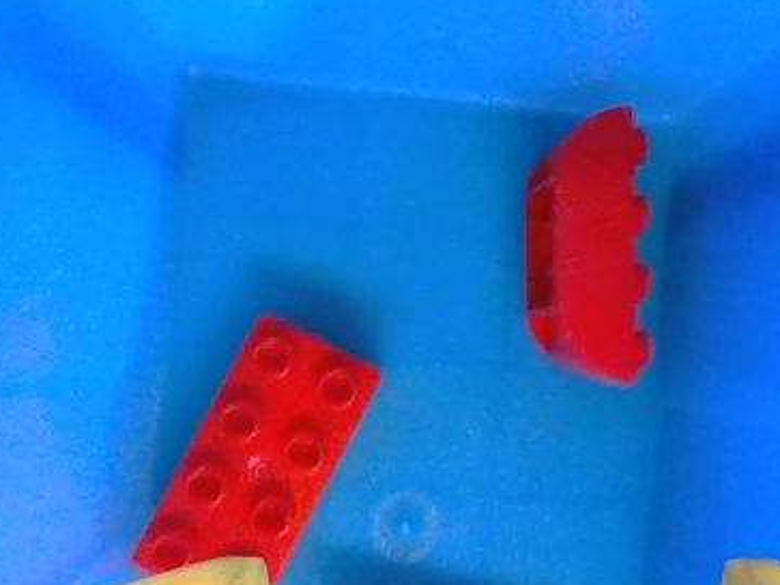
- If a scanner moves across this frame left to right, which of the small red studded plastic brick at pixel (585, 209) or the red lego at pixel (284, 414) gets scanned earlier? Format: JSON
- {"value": "the red lego"}
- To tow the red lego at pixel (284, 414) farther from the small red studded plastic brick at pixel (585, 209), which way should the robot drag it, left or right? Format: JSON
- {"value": "left"}
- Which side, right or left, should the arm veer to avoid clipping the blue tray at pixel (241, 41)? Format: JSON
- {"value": "right"}
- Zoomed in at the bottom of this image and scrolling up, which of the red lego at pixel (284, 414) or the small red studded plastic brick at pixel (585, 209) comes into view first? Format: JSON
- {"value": "the red lego"}
